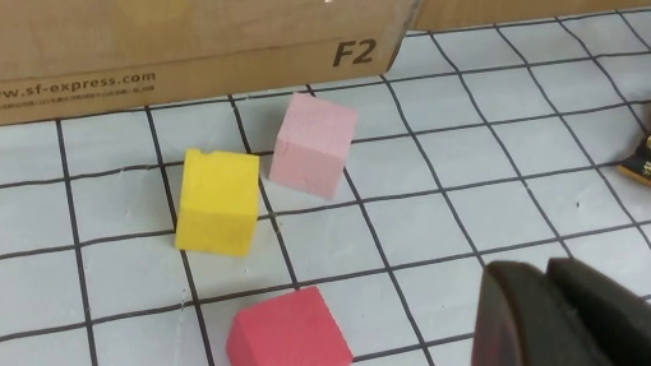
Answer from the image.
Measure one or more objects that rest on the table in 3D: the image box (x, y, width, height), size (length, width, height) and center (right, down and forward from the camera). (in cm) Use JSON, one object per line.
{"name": "yellow cube", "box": [175, 149, 84, 107], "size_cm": [3.7, 3.6, 3.7], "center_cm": [-5.4, 1.2, 38.3]}
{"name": "pink cube", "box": [269, 93, 88, 106], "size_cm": [3.7, 3.7, 3.7], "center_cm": [-0.8, -1.8, 42.0]}

